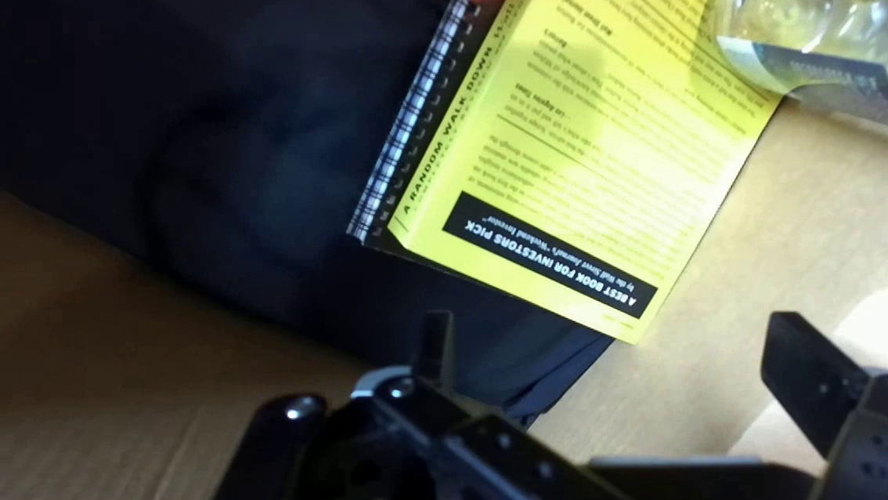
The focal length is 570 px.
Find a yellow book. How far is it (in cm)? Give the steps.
Position in the image: (572, 177)
Edge pixels: (421, 67), (722, 201)
Apparent span = sqrt((722 - 421)**2 + (201 - 67)**2) = 329 px
Physical span ~ 16.7 cm
Depth = focal length * physical span / apparent span = 570 * 16.7 / 329 = 28.9 cm
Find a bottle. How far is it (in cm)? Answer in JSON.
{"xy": [814, 82], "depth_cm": 23.1}
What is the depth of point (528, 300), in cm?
28.9
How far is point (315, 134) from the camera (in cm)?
27.3
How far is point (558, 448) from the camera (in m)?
0.352
